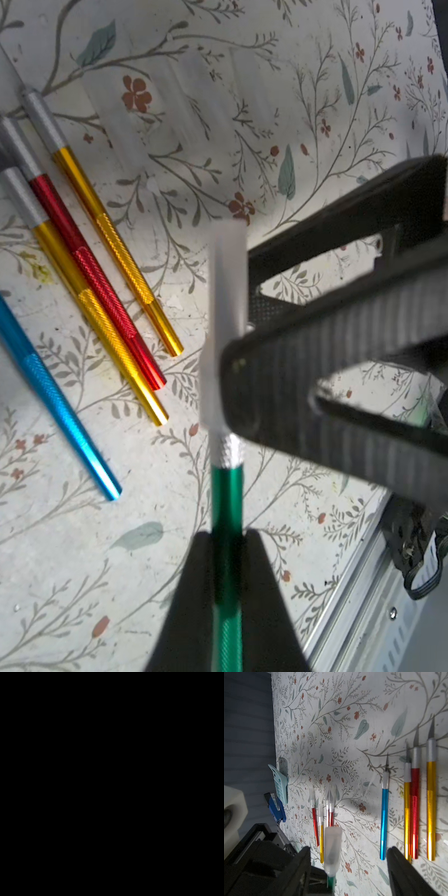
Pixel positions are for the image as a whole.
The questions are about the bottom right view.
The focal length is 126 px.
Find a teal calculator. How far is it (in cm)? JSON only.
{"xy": [281, 784], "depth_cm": 48.1}
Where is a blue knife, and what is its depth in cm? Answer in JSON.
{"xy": [384, 819], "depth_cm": 16.5}
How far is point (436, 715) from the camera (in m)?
0.121
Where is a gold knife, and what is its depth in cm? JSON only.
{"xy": [406, 816], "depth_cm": 14.2}
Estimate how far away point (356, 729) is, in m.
0.200
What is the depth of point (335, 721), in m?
0.240
